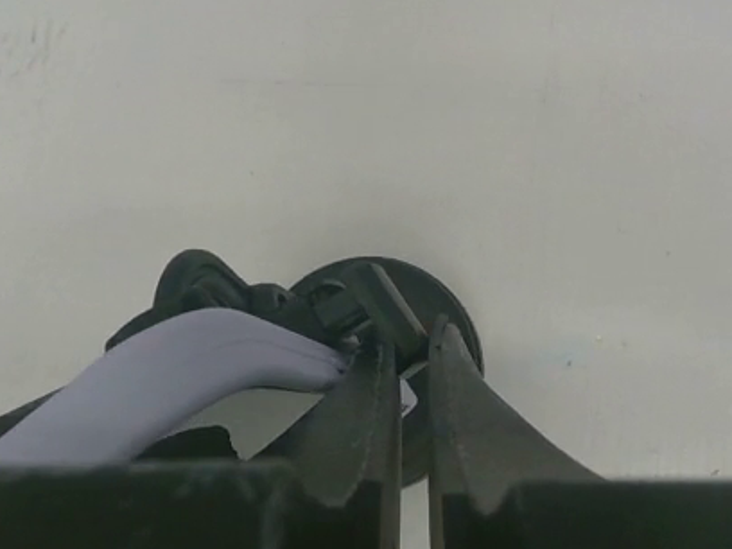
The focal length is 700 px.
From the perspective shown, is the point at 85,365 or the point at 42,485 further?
the point at 85,365

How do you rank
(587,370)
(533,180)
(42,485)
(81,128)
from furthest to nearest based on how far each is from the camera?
(81,128) > (533,180) > (587,370) > (42,485)

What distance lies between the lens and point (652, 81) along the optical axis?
1.151 feet

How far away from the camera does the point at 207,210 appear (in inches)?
15.38

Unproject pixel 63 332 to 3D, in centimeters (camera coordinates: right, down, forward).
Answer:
(-16.2, 3.1, 39.0)

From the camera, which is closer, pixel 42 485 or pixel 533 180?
pixel 42 485

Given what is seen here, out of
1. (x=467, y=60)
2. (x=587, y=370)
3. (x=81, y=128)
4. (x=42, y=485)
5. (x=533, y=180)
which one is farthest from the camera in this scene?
(x=81, y=128)

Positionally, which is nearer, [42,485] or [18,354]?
[42,485]

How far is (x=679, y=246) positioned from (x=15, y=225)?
1.195ft

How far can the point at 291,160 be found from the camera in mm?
387

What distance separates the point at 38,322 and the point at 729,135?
376 millimetres

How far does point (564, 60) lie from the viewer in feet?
1.201

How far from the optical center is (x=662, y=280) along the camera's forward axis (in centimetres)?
32.1

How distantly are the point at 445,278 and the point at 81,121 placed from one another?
0.244m

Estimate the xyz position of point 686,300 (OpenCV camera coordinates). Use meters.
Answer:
(0.149, 0.012, 0.316)

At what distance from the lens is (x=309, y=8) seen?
0.415 m

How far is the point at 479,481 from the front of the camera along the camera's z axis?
71 millimetres

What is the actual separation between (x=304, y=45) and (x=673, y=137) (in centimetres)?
21.2

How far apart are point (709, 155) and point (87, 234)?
1.102 ft

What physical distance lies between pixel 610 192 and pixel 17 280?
327 millimetres

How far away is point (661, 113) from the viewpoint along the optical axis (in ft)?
1.130

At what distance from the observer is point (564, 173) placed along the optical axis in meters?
0.348

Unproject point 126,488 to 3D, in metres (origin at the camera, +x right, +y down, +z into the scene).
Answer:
(-0.012, 0.011, 0.036)
